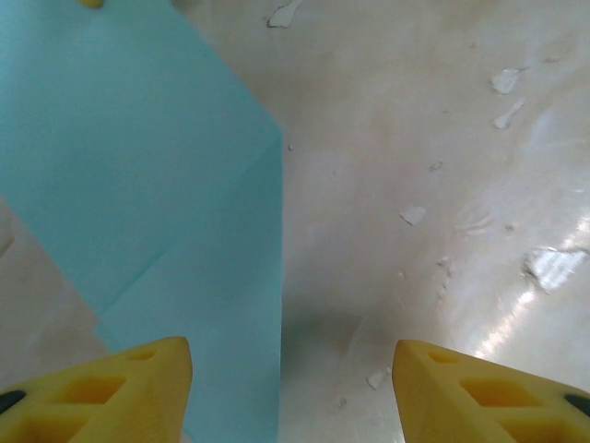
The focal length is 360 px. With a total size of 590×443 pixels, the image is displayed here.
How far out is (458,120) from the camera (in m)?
0.111

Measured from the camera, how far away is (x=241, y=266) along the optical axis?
0.415 ft

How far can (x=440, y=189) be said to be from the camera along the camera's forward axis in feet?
0.370

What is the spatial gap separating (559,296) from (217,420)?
0.394ft

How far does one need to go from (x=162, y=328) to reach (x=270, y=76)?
0.320 feet

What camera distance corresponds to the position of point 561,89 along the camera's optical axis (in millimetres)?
105

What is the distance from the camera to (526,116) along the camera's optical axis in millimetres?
107

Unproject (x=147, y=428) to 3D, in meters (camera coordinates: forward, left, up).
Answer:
(0.068, 0.027, -0.039)

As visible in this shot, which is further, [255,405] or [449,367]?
[255,405]

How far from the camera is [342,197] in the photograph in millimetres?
119

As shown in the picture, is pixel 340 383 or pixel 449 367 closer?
pixel 449 367

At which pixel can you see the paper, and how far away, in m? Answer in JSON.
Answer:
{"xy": [139, 185], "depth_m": 0.131}

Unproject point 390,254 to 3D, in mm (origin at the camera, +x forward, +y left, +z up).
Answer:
(117, -33, -10)

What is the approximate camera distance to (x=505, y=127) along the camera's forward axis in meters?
0.108

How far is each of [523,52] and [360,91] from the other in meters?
0.048

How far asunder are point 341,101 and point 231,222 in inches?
2.16

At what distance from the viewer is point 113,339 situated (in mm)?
138
